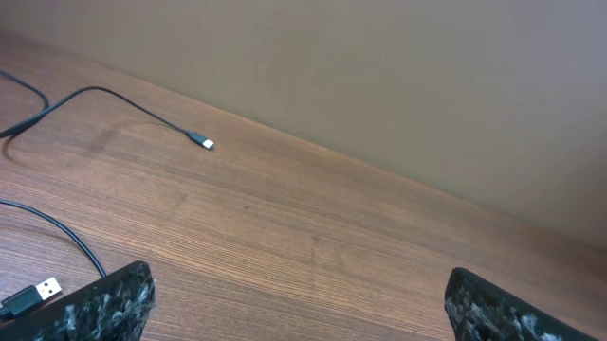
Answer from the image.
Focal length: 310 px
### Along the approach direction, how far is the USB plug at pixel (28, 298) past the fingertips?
about 79 mm

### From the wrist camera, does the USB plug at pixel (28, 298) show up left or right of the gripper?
left

